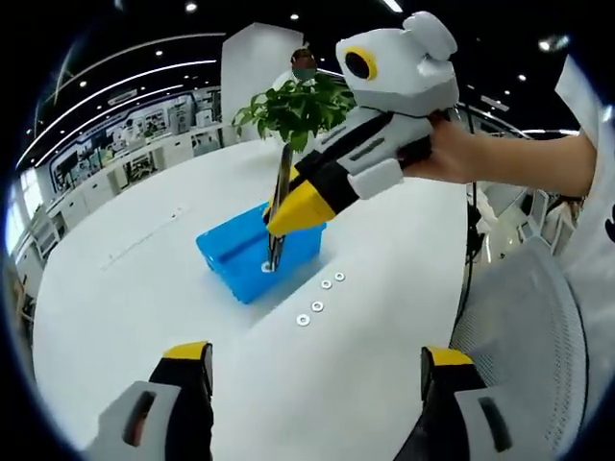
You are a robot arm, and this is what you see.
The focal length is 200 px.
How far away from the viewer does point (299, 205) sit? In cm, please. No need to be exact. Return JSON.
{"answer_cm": 13}
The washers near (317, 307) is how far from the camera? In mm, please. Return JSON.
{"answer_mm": 255}
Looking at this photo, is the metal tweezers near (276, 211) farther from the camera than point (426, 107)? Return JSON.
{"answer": true}
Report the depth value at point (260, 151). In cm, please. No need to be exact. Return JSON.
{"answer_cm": 81}
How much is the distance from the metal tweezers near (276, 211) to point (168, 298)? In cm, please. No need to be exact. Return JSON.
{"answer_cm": 25}
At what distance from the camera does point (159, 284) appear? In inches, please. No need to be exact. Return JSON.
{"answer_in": 10}
